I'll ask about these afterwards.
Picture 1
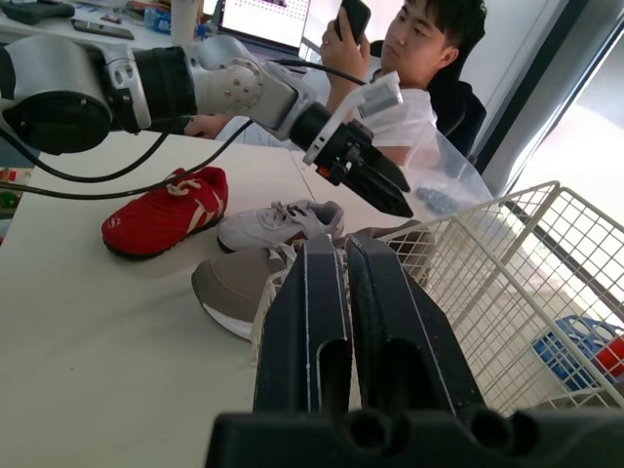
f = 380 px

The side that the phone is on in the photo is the left.
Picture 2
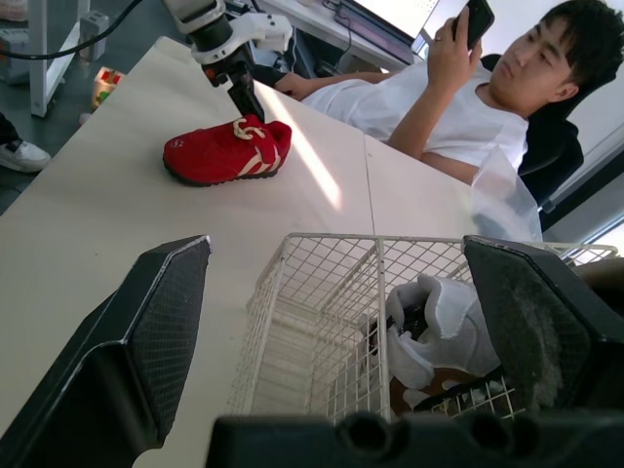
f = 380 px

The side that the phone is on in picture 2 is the right.
